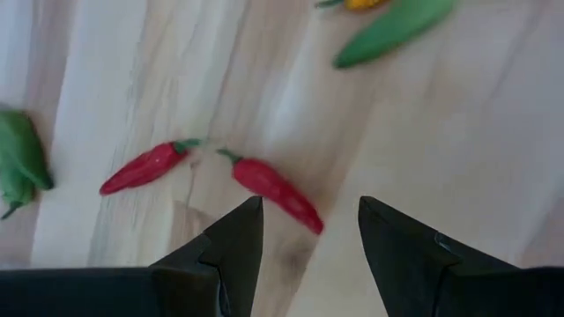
**If a detector's box slid from the red chilli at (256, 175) onto the green pepper at (414, 14) by mistake, did it slide right or left?**
Right

**Suppose the image were accidentally flipped horizontally. Would the red chilli then show up to the right or left of the green pepper at (414, 14)?**
Right

**When a scanner sweeps this picture from top to bottom, does it reach the red chilli earlier than the green pepper at (414, 14)?**
No

**Working up from the photo's lower edge, would the green pepper at (414, 14) be met sooner than the red chilli?**
No

